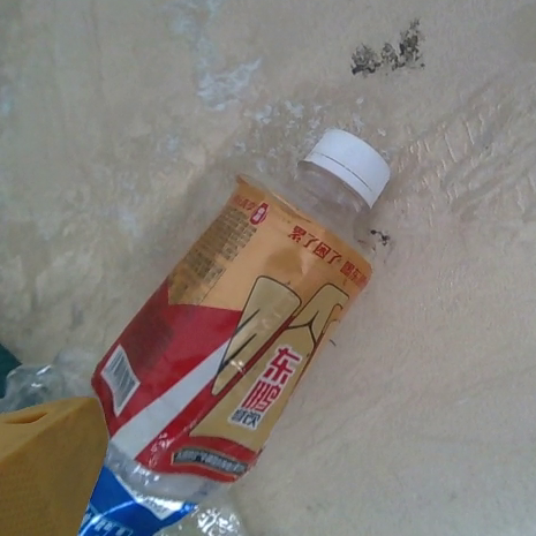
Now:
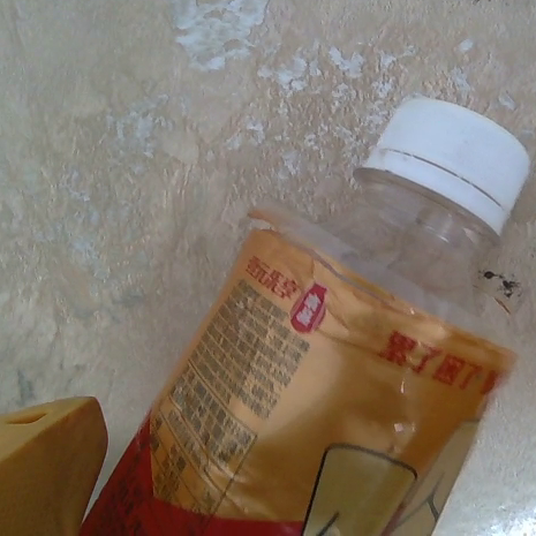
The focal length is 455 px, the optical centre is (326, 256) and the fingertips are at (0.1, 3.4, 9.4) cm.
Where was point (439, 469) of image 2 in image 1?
[315, 307]
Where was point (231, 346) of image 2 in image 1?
[219, 233]
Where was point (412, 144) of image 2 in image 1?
[324, 150]
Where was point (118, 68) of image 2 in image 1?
[160, 108]
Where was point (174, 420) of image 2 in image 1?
[184, 270]
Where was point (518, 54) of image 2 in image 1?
[387, 106]
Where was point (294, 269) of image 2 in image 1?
[255, 197]
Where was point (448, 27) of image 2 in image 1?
[350, 90]
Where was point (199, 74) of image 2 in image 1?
[209, 113]
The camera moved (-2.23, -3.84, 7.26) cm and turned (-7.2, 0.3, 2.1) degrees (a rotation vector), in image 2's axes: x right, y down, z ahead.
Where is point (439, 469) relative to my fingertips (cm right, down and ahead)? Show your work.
In image 1: (315, 307)
Lens distortion: small
With the camera's turn undone = (315, 307) rotated by (7.2, -0.3, -2.1) degrees = (314, 250)
Parallax in y = 250 - 469 = -219 px
Pixels from centre = 250 - 256 = -6 px
Depth = (focal length × move down - pixels from centre × move ahead) / parallax = (455 × (-3.84) - (-6) × 7.26) / (-219) = (-1747.2 - (-43.56)) / (-219) = -1703.64 / (-219) = 7.8 cm
Right of the camera = (x - centre x) × depth / focal length = (439 - 326) × 7.8 / 455 = 1.9 cm
Down from the camera = (y - centre y) × depth / focal length = (469 - 256) × 7.8 / 455 = 3.7 cm
From the fingertips = (right, down, depth) - fingertips = (1.9, 3.7, 7.8) - (0.1, 3.4, 9.4) = (1.8, 0.3, -1.6) cm
If I closed now, would that point be between the fingertips? yes
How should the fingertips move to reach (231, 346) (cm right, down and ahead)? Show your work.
In image 1: (219, 233)
Lens distortion: small
With the camera's turn undone = (219, 233) rotated by (7.2, -0.3, -2.1) degrees = (213, 179)
Parallax in y = 179 - 346 = -167 px
Pixels from centre = 179 - 256 = -77 px
Depth = (focal length × move down - pixels from centre × move ahead) / parallax = (455 × (-3.84) - (-77) × 7.26) / (-167) = (-1747.2 - (-559.02)) / (-167) = -1188.18 / (-167) = 7.1 cm
Right of the camera = (x - centre x) × depth / focal length = (231 - 326) × 7.1 / 455 = -1.5 cm
Down from the camera = (y - centre y) × depth / focal length = (346 - 256) × 7.1 / 455 = 1.4 cm
From the fingertips = (right, down, depth) - fingertips = (-1.5, 1.4, 7.1) - (0.1, 3.4, 9.4) = (-1.6, -2.0, -2.3) cm
If I closed now, would that point be between the fingertips? no
